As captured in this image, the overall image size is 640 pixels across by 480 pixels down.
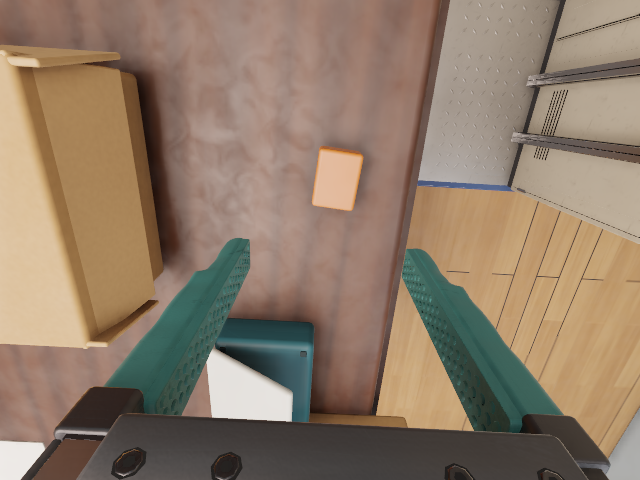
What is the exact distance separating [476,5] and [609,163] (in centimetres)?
49.8

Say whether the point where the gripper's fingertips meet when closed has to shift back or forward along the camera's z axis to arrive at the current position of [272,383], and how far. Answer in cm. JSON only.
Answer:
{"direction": "forward", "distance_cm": 15.3}

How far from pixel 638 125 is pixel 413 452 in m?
0.784

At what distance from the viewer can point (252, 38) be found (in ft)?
0.990

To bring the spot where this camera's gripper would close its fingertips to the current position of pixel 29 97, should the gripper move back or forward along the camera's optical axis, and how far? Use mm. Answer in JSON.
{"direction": "forward", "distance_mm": 31}

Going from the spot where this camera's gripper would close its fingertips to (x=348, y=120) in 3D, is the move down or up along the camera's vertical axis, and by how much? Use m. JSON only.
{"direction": "up", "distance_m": 0.133}

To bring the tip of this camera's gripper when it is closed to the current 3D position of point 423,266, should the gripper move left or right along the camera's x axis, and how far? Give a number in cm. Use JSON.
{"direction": "right", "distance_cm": 4.4}

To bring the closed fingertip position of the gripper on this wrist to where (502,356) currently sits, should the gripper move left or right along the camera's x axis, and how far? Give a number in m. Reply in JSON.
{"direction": "right", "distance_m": 0.049}

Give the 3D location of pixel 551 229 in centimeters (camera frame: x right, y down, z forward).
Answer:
(86.2, -3.9, 118.1)

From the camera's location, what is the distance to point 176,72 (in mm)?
313

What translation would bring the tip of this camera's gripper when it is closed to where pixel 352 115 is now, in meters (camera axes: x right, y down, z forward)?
(0.030, -0.138, 0.159)

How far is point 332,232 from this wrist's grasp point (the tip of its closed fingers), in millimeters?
210

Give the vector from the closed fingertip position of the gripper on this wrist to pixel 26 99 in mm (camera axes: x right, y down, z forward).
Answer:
(-186, -97, 29)

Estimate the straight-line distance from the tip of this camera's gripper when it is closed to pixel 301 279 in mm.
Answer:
238

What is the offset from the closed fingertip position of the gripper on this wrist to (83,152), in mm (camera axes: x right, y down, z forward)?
(-184, -76, 73)

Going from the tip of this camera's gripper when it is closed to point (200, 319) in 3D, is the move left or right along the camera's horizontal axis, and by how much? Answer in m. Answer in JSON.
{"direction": "left", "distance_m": 0.042}

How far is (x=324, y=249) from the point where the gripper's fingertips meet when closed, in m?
0.217

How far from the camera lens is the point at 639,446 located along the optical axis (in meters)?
1.515

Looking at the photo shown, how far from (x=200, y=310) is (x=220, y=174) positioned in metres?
0.274

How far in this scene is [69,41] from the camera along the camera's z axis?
304 millimetres
